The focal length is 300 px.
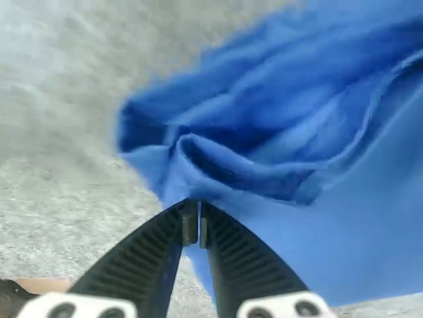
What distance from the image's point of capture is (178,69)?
13.6 cm

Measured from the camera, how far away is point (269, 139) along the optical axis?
5.55 inches

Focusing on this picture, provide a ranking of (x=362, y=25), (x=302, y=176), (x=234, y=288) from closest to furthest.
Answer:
(x=234, y=288) → (x=362, y=25) → (x=302, y=176)

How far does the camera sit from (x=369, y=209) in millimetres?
159

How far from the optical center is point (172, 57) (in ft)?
0.44

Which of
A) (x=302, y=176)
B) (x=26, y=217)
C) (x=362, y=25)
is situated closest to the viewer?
(x=362, y=25)

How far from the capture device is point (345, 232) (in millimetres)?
167

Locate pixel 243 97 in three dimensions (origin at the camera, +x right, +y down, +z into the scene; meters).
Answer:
(0.011, -0.027, 0.130)

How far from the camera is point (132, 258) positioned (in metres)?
0.09

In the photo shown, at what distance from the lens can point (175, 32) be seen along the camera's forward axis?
0.13 m

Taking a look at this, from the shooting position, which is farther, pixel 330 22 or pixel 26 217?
pixel 26 217

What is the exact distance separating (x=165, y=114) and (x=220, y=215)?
2.02 inches

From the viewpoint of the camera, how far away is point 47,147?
0.17m

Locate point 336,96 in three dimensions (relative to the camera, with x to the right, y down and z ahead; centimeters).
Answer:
(5.2, -2.8, 13.2)

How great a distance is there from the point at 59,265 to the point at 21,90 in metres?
0.13

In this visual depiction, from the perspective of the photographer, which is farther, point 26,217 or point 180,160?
point 26,217

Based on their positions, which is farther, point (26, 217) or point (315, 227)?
point (26, 217)

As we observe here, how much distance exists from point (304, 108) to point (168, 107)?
0.201ft

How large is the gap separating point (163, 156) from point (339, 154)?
8.1 centimetres

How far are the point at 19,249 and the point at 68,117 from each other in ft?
0.37

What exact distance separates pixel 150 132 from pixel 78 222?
0.10m

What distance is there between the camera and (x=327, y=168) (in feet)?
0.47

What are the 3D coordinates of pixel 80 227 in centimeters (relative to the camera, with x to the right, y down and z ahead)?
(-9.0, 4.5, 19.7)
